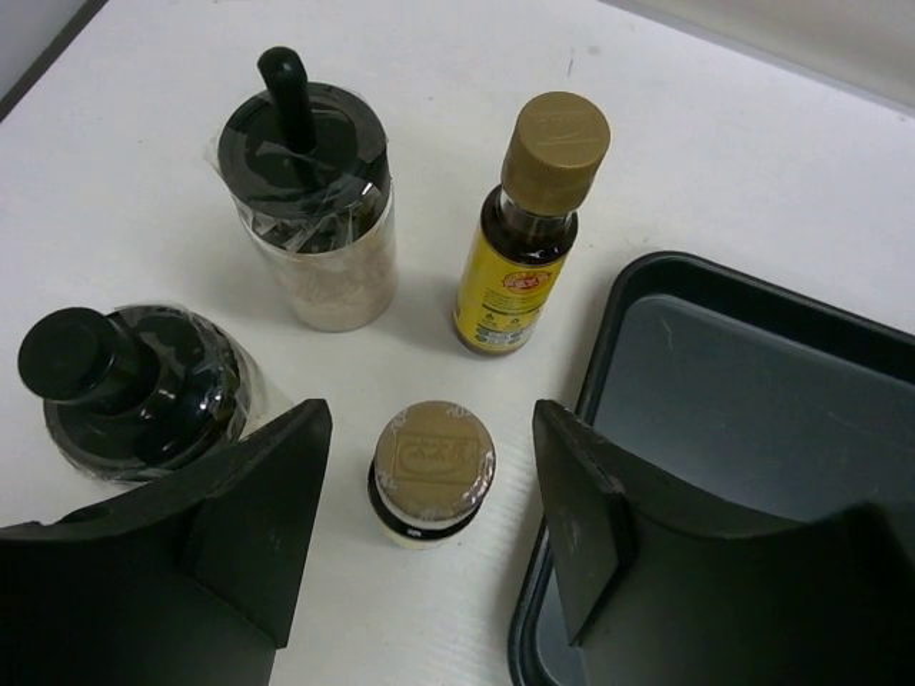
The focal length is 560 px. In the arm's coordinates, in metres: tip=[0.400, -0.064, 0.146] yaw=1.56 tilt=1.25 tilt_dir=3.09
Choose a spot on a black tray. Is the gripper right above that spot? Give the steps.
Black tray: at (767, 396)
Where the gripper would land: (429, 412)
Error right in the picture ≈ 0.194 m
Error up in the picture ≈ 0.047 m
Picture right, in the arm's axes = (cos(yaw), sin(yaw)) = (cos(1.56), sin(1.56)) = (0.011, 1.000)
Picture up, in the arm's axes = (-sin(yaw), cos(yaw)) = (-1.000, 0.011)
Move = error right × picture right + error up × picture up = 0.194 × (0.011, 1.000) + 0.047 × (-1.000, 0.011) = (-0.045, 0.195) m
Goal = tip + move = (0.400, -0.064) + (-0.045, 0.195) = (0.355, 0.131) m
Length of the move = √((-0.045)² + 0.195²) = 0.200 m
Lined up (within 0.02 m)? 0.200 ≥ 0.02, so no
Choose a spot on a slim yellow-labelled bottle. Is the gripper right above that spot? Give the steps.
Slim yellow-labelled bottle: at (561, 139)
Where the gripper would land: (429, 412)
Error right in the picture ≈ 0.036 m
Error up in the picture ≈ 0.076 m
Picture right, in the arm's axes = (cos(yaw), sin(yaw)) = (cos(1.56), sin(1.56)) = (0.011, 1.000)
Picture up, in the arm's axes = (-sin(yaw), cos(yaw)) = (-1.000, 0.011)
Move = error right × picture right + error up × picture up = 0.036 × (0.011, 1.000) + 0.076 × (-1.000, 0.011) = (-0.076, 0.037) m
Goal = tip + move = (0.400, -0.064) + (-0.076, 0.037) = (0.324, -0.027) m
Length of the move = √((-0.076)² + 0.037²) = 0.085 m
Lined up (within 0.02 m)? 0.085 ≥ 0.02, so no
